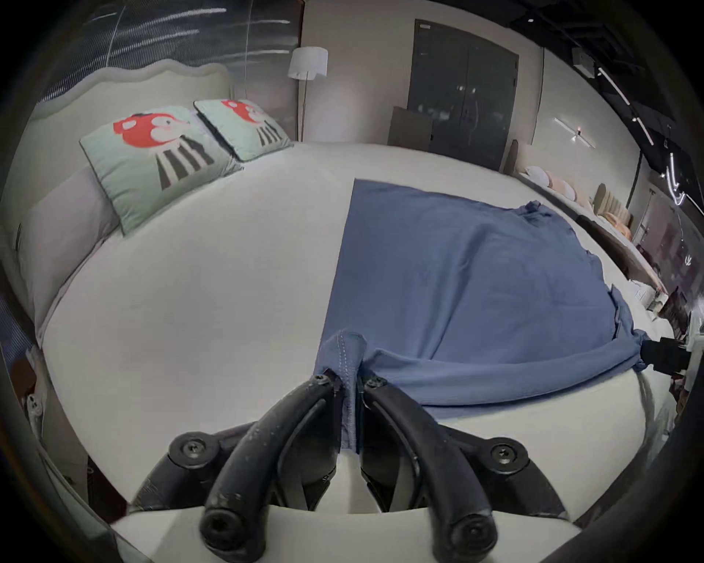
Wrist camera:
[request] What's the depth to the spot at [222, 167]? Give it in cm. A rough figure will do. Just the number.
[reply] 45
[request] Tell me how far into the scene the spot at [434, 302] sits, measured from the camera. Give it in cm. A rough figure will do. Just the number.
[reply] 19
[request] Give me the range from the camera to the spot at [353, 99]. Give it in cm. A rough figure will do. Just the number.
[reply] 188
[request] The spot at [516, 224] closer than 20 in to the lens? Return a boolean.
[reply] true
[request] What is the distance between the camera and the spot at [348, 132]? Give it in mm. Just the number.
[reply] 2154
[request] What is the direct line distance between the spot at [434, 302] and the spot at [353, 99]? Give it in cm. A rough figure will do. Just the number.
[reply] 277
